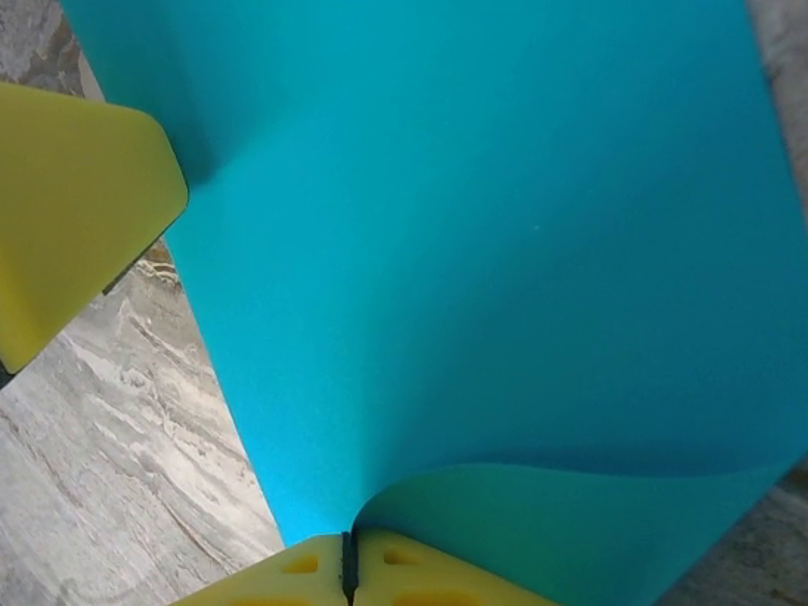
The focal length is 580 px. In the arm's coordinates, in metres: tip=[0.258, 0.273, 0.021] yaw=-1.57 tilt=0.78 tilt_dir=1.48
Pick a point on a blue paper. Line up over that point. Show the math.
Blue paper: pixel (491, 232)
Where the gripper would land: (379, 539)
Gap right in the picture ≈ 0.018 m
Gap up in the picture ≈ 0.054 m
Picture right, in the arm's axes = (cos(yaw), sin(yaw)) = (cos(-1.57), sin(-1.57)) = (0.001, -1.000)
Picture up, in the arm's axes = (-sin(yaw), cos(yaw)) = (1.000, 0.001)
Move = gap right · picture right + gap up · picture up = 0.018 · (0.001, -1.000) + 0.054 · (1.000, 0.001) = (0.054, -0.018) m
New position = tip + move = (0.258, 0.273) + (0.054, -0.018) = (0.312, 0.255) m
Distance to move = √(0.054² + (-0.018)²) = 0.057 m
Lined up already (within 0.02 m)? 0.057 ≥ 0.02, so no
